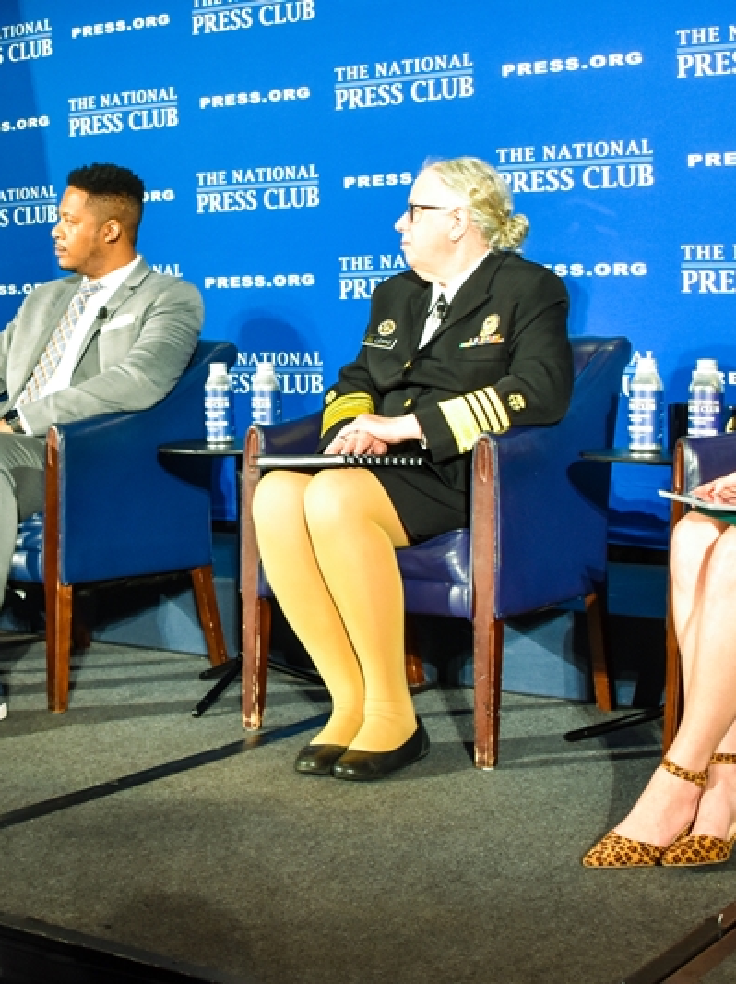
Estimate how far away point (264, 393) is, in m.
3.639
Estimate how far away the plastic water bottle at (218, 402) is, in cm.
352.9
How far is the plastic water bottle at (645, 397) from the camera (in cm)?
314.3
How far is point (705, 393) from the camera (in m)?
3.018
